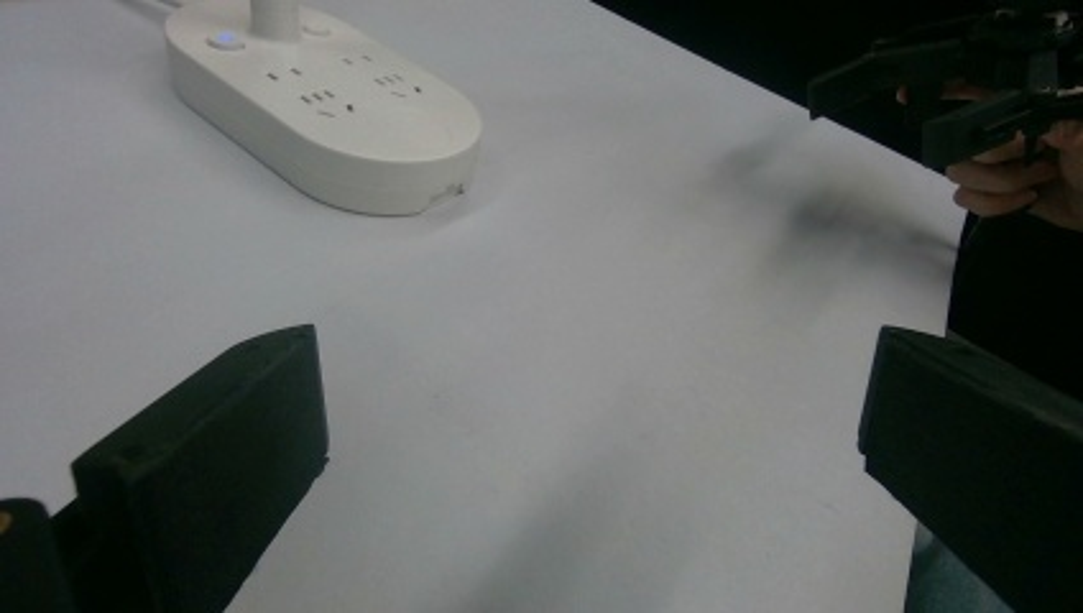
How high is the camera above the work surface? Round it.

16 cm

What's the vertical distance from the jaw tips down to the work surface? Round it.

8 cm

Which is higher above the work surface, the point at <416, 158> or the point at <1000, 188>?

The point at <1000, 188>

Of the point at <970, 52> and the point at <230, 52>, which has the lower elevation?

The point at <230, 52>

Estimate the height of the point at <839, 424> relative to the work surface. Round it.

0 cm

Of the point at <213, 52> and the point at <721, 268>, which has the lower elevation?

The point at <721, 268>

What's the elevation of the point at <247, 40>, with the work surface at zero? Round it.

3 cm

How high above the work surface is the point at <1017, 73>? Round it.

12 cm

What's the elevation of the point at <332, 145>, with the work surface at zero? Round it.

3 cm

